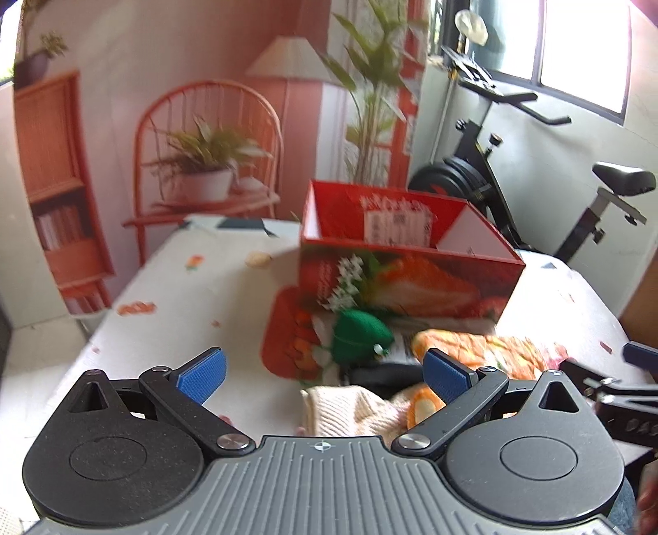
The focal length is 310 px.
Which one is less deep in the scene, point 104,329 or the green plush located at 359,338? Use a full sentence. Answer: Of point 104,329 and the green plush located at 359,338, the shallower in depth is the green plush located at 359,338.
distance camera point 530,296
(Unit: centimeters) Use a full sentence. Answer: The estimated depth of point 530,296 from the camera is 51.7 centimetres.
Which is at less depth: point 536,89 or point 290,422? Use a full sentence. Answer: The nearer to the camera, of point 536,89 and point 290,422, is point 290,422.
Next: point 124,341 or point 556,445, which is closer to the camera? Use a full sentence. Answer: Of point 124,341 and point 556,445, the camera is closer to point 556,445.
